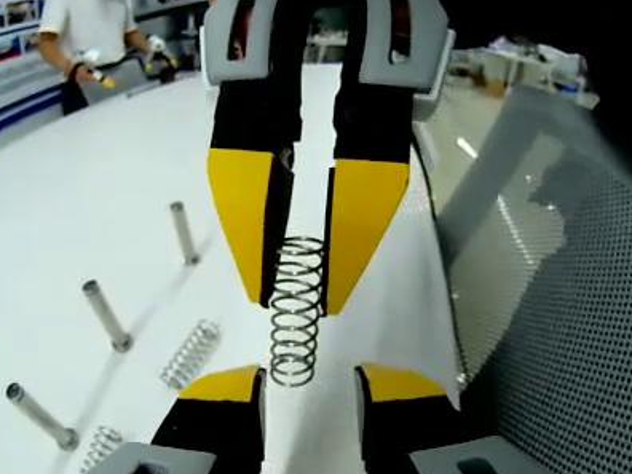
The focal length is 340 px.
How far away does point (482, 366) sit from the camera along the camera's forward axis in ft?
0.681

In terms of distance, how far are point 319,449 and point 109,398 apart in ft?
0.446

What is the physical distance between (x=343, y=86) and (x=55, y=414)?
251 millimetres

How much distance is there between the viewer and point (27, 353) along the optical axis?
0.185 meters

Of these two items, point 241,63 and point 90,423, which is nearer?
point 241,63

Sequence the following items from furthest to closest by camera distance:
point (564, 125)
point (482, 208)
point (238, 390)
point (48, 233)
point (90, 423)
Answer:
point (48, 233) > point (482, 208) > point (564, 125) > point (90, 423) > point (238, 390)

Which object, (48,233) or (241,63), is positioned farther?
(48,233)

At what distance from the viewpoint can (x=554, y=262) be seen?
0.604 feet

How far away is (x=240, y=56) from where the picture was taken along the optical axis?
94 mm

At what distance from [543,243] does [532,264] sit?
0.055 ft

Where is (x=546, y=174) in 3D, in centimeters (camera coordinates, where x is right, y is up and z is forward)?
(17.6, 4.3, 21.0)

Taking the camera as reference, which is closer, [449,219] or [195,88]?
[449,219]

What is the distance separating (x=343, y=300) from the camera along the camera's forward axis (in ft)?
0.318

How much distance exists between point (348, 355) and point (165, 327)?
0.436 feet

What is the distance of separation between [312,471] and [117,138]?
72.6 cm

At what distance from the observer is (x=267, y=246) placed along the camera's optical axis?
97 millimetres

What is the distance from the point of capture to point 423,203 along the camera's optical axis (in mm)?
371

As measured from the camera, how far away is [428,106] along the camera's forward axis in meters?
0.090

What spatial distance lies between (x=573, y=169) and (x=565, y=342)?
118mm

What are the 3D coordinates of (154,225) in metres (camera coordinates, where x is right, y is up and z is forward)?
(-0.176, 0.010, 0.340)

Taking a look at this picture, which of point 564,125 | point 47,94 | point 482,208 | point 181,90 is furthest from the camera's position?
point 47,94

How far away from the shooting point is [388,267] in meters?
0.284

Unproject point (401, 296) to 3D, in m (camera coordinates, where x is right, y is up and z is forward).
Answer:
(0.066, -0.046, 0.255)
